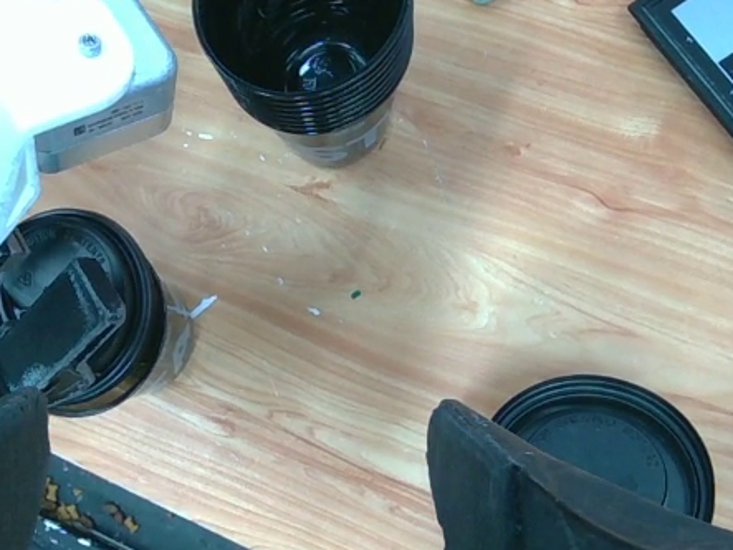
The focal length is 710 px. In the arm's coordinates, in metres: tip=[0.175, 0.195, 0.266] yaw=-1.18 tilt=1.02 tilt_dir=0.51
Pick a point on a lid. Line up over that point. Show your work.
Lid: pixel (594, 419)
Spot straight below the gripper: (345, 410)
Error right in the picture ≈ 0.115 m
Error up in the picture ≈ -0.004 m
Picture right, in the arm's axes = (cos(yaw), sin(yaw)) = (cos(-1.18), sin(-1.18)) = (0.381, -0.925)
Picture up, in the arm's axes = (-sin(yaw), cos(yaw)) = (0.925, 0.381)
Move = error right * picture right + error up * picture up = 0.115 * (0.381, -0.925) + (-0.004) * (0.925, 0.381) = (0.040, -0.108) m
Target = tip + move = (0.175, 0.195) + (0.040, -0.108) = (0.215, 0.087) m
Length of the move = sqrt(0.040^2 + (-0.108)^2) = 0.115 m
Lined up to begin with (within 0.02 m)? 0.115 >= 0.02, so no
